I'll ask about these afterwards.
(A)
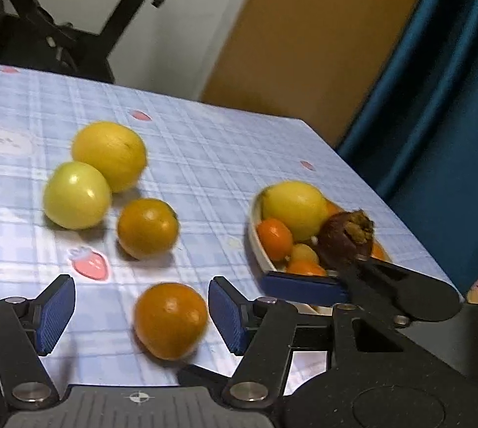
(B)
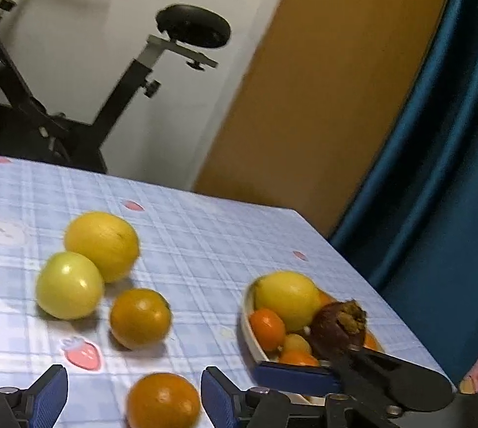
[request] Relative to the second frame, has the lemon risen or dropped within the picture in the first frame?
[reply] risen
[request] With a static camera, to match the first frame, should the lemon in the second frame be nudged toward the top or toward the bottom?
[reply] toward the top
